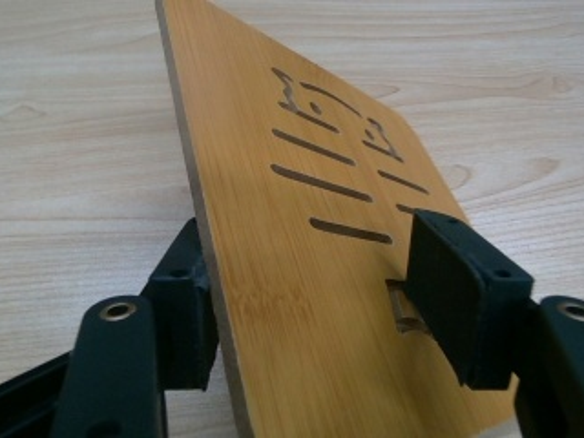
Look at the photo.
| the surface at (517, 163) distance from viewpoint | 8.0 inches |
| measured depth of the tilted bamboo board near (296, 227) | 3.4 inches |
| the surface at (519, 61) distance from viewpoint | 9.9 inches |
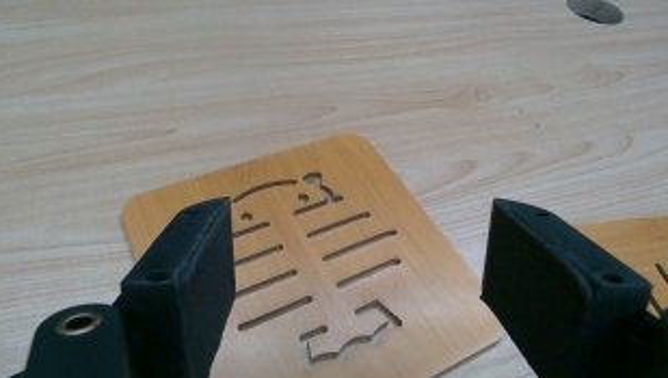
| the board near (310, 281) distance from viewpoint | 8.3 inches |
| measured depth of the surface at (238, 158) | 10.1 inches |
| the surface at (506, 312) distance from viewpoint | 3.7 inches |
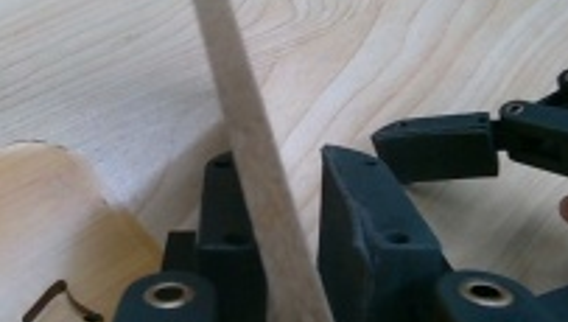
| the surface at (337, 91) distance from viewpoint | 10.0 inches |
| measured depth of the surface at (208, 315) | 2.7 inches |
| the surface at (292, 102) distance from viewpoint | 9.4 inches |
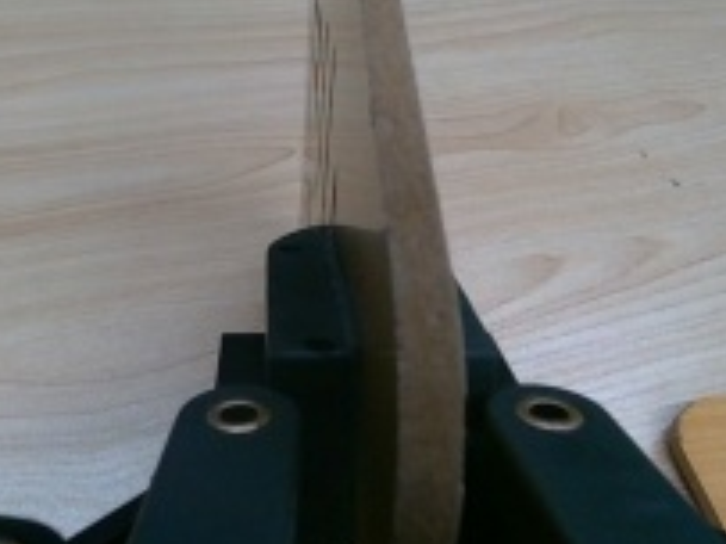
| the surface at (688, 474) distance from viewpoint | 8.0 inches |
| measured depth of the surface at (84, 384) | 7.5 inches |
| the surface at (37, 148) distance from viewpoint | 9.3 inches |
